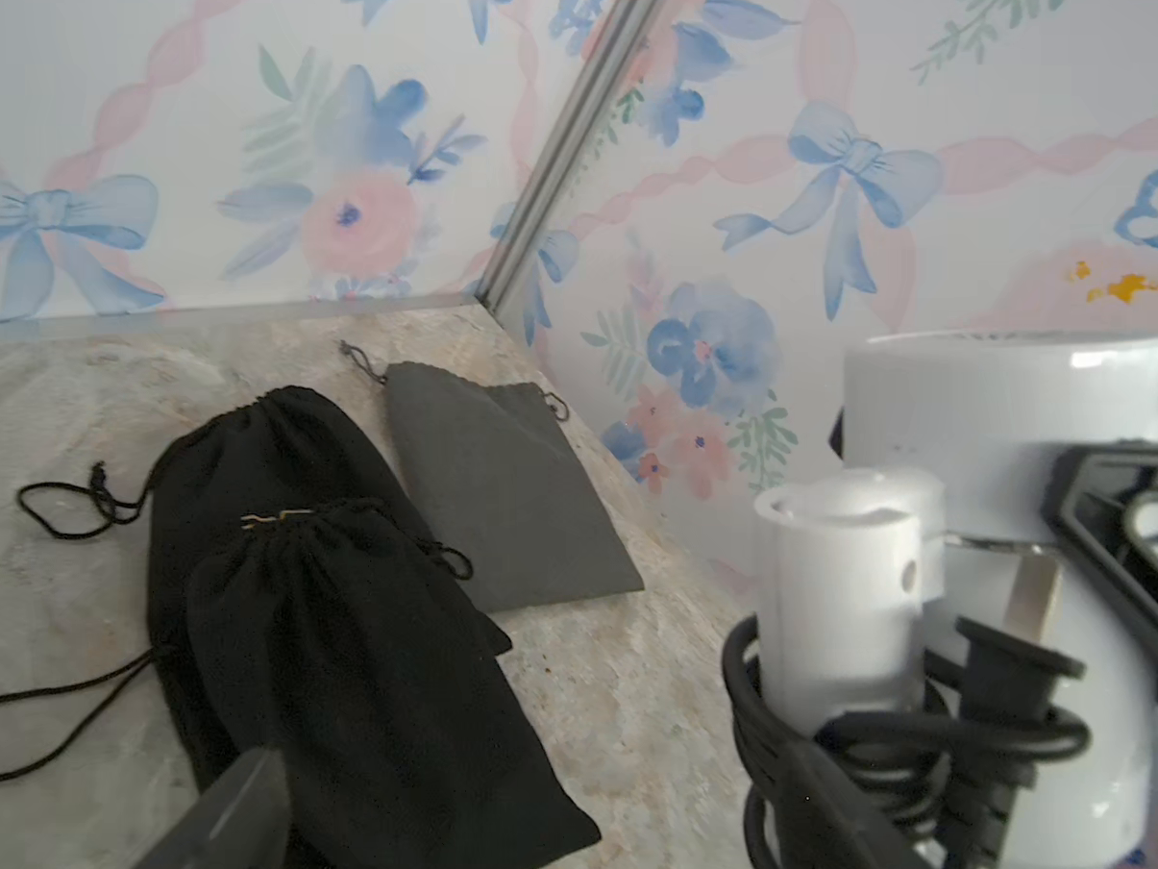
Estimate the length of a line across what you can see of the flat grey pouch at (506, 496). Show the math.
True size ≈ 23.0 cm
Endpoints: (452, 373), (554, 604)
Apparent size = √((554 - 452)² + (604 - 373)²) = 253 px
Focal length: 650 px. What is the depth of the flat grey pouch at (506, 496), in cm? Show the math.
Distance = focal length × true size / apparent size = 650 × 23.0 / 253 = 59.1 cm
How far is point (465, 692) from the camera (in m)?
0.32
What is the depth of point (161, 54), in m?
0.44
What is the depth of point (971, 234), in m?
0.55
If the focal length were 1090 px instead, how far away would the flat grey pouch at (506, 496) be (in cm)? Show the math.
Distance = focal length × true size / apparent size = 1090 × 23.0 / 253 = 99.1 cm
